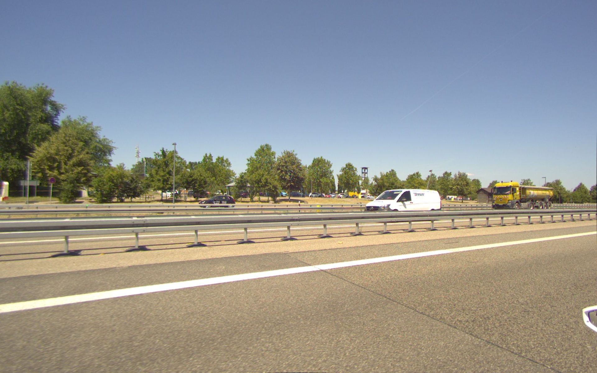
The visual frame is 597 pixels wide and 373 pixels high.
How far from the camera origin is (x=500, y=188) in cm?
4026

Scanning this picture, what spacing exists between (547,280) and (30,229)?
9515 mm

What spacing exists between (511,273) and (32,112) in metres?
68.3

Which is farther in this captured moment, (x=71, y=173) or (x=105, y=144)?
(x=105, y=144)

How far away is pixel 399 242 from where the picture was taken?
27.6 feet

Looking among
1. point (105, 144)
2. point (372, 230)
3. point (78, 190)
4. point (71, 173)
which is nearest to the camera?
point (372, 230)

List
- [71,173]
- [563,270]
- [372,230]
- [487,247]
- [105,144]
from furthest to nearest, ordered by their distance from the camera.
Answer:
[105,144] > [71,173] > [372,230] > [487,247] > [563,270]

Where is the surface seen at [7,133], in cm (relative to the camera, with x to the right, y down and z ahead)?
(-4877, -891, 5099)

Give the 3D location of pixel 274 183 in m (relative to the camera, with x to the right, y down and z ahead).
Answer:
(-4.01, -0.74, 46.66)

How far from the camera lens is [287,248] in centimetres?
718

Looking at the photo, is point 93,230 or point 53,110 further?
point 53,110

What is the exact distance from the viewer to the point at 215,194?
4327 cm

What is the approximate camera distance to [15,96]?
49711mm

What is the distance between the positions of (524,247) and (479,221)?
8.58 meters

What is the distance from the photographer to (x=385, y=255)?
675 cm

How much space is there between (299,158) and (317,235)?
41226mm

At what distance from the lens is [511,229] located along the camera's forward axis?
40.0 feet

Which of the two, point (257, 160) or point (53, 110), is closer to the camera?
point (53, 110)

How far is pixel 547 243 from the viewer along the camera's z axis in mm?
9058

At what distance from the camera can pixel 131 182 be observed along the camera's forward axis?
1502 inches

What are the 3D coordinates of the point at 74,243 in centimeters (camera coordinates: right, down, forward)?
(-545, 127, 737)

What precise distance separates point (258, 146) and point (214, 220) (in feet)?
221

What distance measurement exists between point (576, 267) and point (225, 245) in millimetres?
7622
